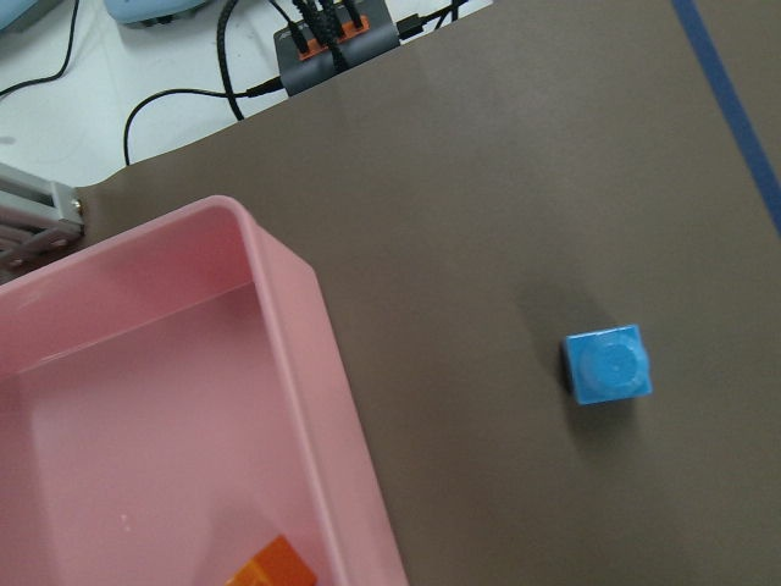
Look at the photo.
How about the tiny blue brick at (607, 366), does it exceed 0.054 m across?

no

So how far away from us is the tiny blue brick at (607, 366) in this picture, in m? Digits only.

0.235

